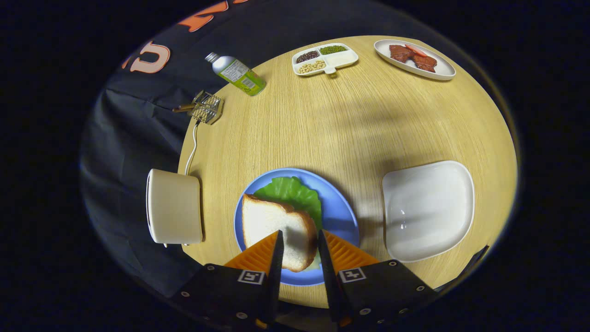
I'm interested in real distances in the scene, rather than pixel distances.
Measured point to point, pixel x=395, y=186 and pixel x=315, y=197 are 10.2 centimetres apart.
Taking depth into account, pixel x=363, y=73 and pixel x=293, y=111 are 17.0 centimetres apart.
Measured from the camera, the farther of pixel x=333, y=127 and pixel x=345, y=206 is pixel x=333, y=127.
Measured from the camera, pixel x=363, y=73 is 21.1 centimetres away.
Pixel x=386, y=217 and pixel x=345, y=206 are 5.6 centimetres apart.
